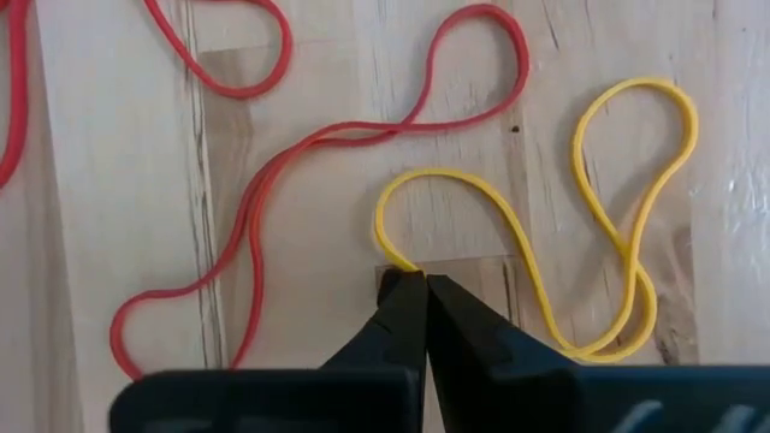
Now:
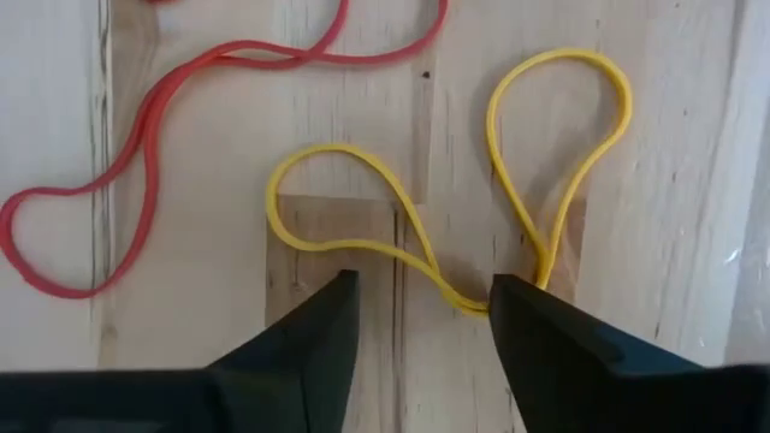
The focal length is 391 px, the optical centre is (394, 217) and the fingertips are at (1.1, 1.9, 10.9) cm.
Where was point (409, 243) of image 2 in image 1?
[523, 301]
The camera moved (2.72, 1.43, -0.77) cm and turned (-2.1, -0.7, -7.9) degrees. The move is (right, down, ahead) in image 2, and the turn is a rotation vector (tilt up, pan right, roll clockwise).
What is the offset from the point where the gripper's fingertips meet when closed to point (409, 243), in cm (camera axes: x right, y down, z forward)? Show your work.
Same point in image 1: (523, 301)
Lens distortion: small
Corrected for the turn = (523, 301) rotated by (2.1, 0.7, 7.9) degrees = (515, 304)
Disparity in x = 515 - 409 = 106 px
Pixels from centre = 515 - 394 = 121 px
Depth = (focal length * move right - pixels from centre * move ahead) / disparity = (391 * 2.72 - 121 * (-0.77)) / 106 = (1063.52 - (-93.17)) / 106 = 1156.69 / 106 = 10.9 cm
Right of the camera = (x - centre x) * depth / focal length = (409 - 394) * 10.9 / 391 = 0.4 cm
Down from the camera = (y - centre y) * depth / focal length = (243 - 217) * 10.9 / 391 = 0.7 cm
From the fingertips = (right, down, depth) - fingertips = (0.4, 0.7, 10.9) - (1.1, 1.9, 10.9) = (-0.7, -1.2, 0.0) cm
Between the fingers? maybe
